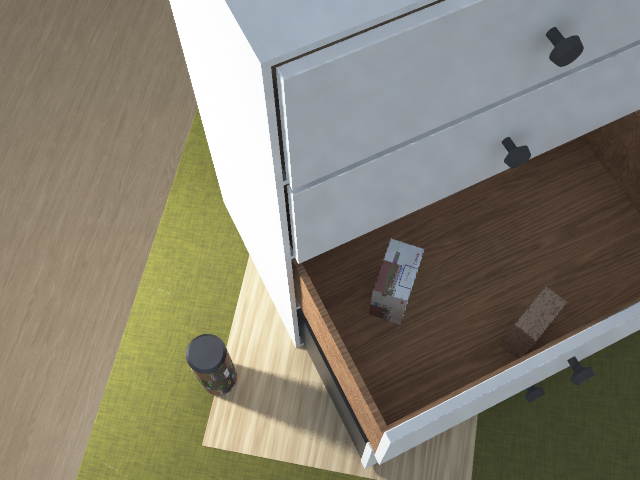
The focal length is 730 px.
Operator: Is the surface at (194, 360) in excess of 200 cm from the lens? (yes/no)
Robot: no
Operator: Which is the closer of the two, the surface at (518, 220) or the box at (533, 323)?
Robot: box at (533, 323)
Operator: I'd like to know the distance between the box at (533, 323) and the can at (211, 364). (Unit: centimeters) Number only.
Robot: 40.2
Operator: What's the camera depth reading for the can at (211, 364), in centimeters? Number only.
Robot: 93.2
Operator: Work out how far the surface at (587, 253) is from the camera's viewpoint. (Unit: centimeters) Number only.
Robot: 95.1
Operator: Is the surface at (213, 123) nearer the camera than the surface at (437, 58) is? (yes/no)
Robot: no
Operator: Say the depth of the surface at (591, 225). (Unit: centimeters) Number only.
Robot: 96.8
